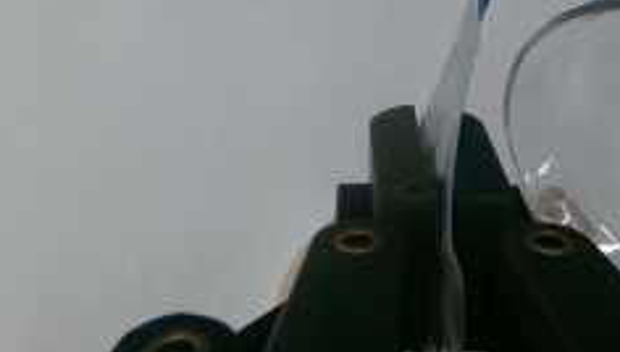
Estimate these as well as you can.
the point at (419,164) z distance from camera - 9.4 centimetres.
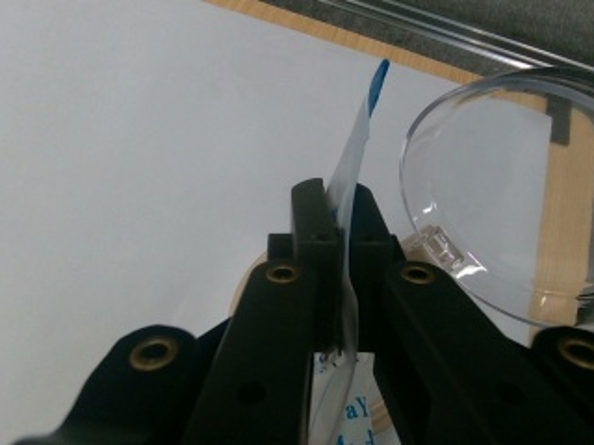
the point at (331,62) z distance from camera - 29.6 centimetres.
